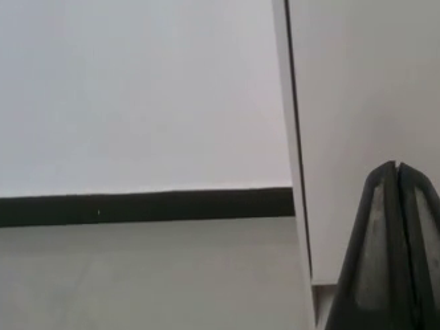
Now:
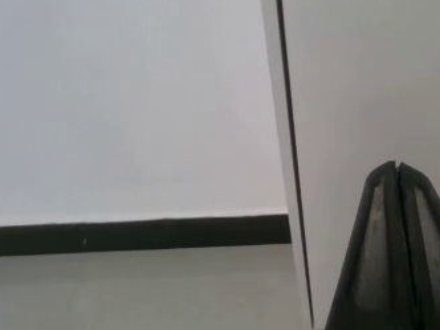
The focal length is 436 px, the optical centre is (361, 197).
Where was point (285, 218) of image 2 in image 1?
[289, 191]
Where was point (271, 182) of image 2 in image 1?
[276, 158]
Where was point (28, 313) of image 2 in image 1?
[48, 277]
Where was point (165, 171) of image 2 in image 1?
[175, 145]
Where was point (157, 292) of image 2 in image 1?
[167, 259]
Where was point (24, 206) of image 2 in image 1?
[44, 178]
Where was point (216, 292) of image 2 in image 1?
[223, 259]
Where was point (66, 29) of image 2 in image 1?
[90, 9]
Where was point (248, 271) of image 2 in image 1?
[252, 240]
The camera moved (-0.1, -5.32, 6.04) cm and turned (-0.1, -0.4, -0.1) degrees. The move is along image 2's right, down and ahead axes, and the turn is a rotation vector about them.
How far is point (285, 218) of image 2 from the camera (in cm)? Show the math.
Same point in image 1: (289, 191)
Lens distortion: small
Without the rotation = (289, 191) rotated by (0.1, 0.4, 0.1) degrees = (292, 190)
Shift in y = 190 - 218 = -28 px
Pixels from centre = 190 - 197 = -7 px
Depth = (focal length * move down - pixels from centre * move ahead) / shift = (436 * (-5.32) - (-7) * 6.04) / (-28) = (-2319.52 - (-42.28)) / (-28) = -2277.24 / (-28) = 81.3 cm
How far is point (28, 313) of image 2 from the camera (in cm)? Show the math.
Same point in image 1: (48, 277)
Lens distortion: too large to triangulate
Depth by eye: about 73.6 cm
